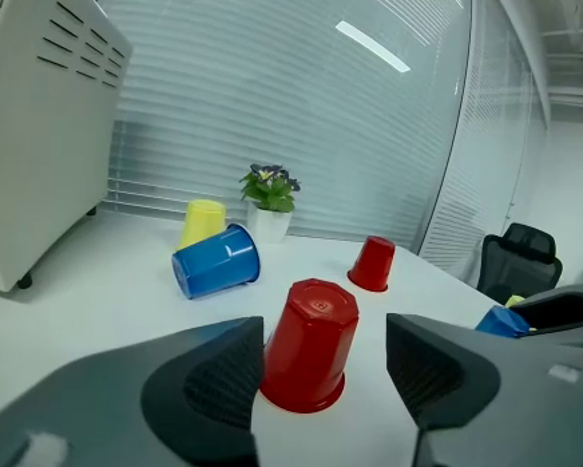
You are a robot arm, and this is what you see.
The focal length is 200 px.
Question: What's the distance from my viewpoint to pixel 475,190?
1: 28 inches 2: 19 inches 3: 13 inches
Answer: 1: 28 inches

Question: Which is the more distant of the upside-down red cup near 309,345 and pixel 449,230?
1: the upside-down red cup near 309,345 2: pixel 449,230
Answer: 2: pixel 449,230

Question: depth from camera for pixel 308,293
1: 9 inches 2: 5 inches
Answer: 2: 5 inches

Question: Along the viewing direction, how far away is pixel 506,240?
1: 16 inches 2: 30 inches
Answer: 2: 30 inches

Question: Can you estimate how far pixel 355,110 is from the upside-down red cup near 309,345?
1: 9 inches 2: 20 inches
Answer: 2: 20 inches

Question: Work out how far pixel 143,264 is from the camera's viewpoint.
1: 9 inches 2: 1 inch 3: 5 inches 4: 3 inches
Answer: 1: 9 inches

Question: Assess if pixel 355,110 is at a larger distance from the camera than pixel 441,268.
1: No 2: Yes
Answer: 1: No

